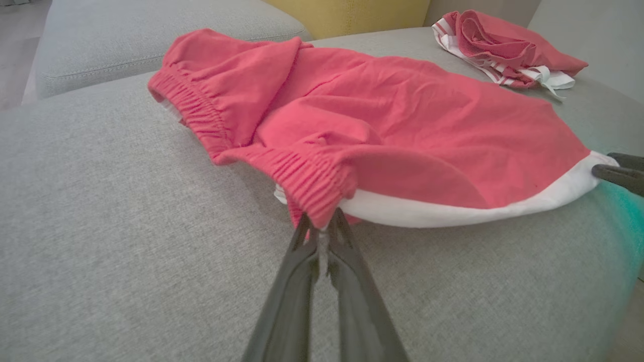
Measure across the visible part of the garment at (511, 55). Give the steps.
True span ≈ 19.8 cm
Endpoints: (445, 15), (567, 88)
Span in pixels = √((567 − 445)² + (88 − 15)²) = 142 px
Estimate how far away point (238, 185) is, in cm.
16.3
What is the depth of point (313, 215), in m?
0.086
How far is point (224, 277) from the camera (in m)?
0.126
